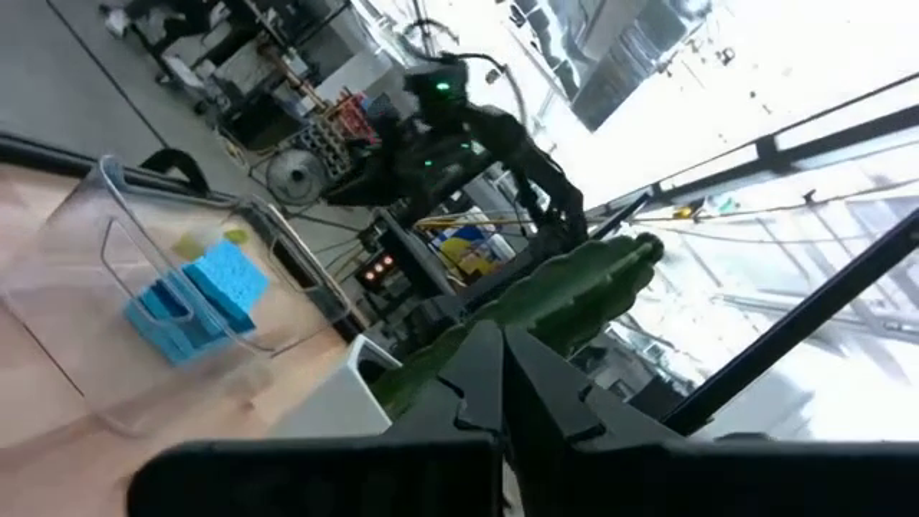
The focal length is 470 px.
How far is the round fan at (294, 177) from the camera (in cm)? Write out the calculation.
True span ≈ 38.7 cm
Edge pixels: (266, 177), (326, 177)
Apparent span = 326 - 266 = 60 px
Distance = focal length · true span / apparent span = 470 · 38.7 / 60 = 303.1 cm
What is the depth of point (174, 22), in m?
2.920
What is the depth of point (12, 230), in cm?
33.9
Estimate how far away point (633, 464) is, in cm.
4.4
